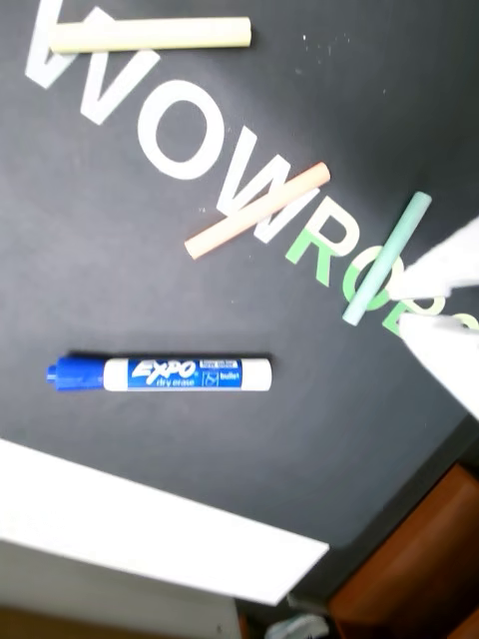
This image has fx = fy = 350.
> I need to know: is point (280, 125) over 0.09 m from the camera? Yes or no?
Yes
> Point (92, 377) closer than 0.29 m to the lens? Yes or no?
Yes
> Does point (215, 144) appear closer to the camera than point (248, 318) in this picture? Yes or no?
Yes
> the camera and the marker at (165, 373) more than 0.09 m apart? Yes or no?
Yes
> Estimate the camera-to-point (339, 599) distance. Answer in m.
1.38 m
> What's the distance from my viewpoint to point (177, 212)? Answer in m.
0.18 m
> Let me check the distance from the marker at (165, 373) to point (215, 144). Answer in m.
0.12 m
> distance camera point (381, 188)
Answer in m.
0.19 m
